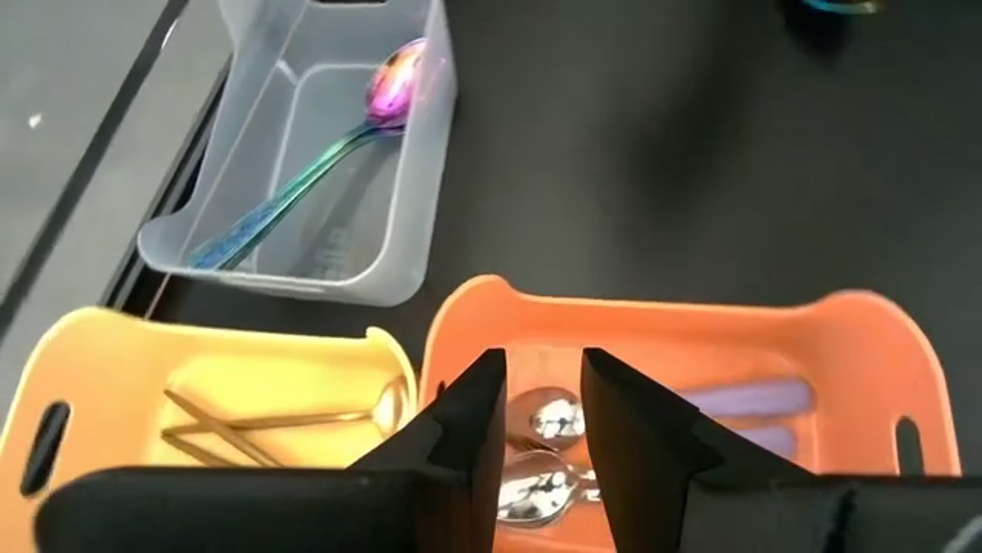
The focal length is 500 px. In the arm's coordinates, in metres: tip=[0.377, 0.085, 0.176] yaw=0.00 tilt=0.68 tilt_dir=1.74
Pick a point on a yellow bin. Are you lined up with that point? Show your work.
Yellow bin: at (92, 383)
Where the gripper would land if lowered straight down: (559, 414)
Error right in the picture: about -0.252 m
Error up in the picture: about 0.017 m
Picture right, in the arm's axes = (cos(yaw), sin(yaw)) = (cos(0.00), sin(0.00)) = (1.000, 0.000)
Picture up, in the arm's axes = (-sin(yaw), cos(yaw)) = (0.000, 1.000)
Move = error right * picture right + error up * picture up = -0.252 * (1.000, 0.000) + 0.017 * (0.000, 1.000) = (-0.252, 0.017) m
New position = tip + move = (0.377, 0.085) + (-0.252, 0.017) = (0.125, 0.102) m
Length of the move = sqrt((-0.252)^2 + 0.017^2) = 0.253 m
Lined up (within 0.02 m)? 0.253 >= 0.02, so no
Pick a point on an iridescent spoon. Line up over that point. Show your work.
Iridescent spoon: at (332, 154)
Where the gripper would land if lowered straight down: (559, 414)
Error right in the picture: about -0.135 m
Error up in the picture: about 0.160 m
Picture right, in the arm's axes = (cos(yaw), sin(yaw)) = (cos(0.00), sin(0.00)) = (1.000, 0.000)
Picture up, in the arm's axes = (-sin(yaw), cos(yaw)) = (0.000, 1.000)
Move = error right * picture right + error up * picture up = -0.135 * (1.000, 0.000) + 0.160 * (0.000, 1.000) = (-0.135, 0.160) m
New position = tip + move = (0.377, 0.085) + (-0.135, 0.160) = (0.242, 0.245) m
Length of the move = sqrt((-0.135)^2 + 0.160^2) = 0.209 m
Lined up before moving (within 0.02 m)? 0.209 >= 0.02, so no
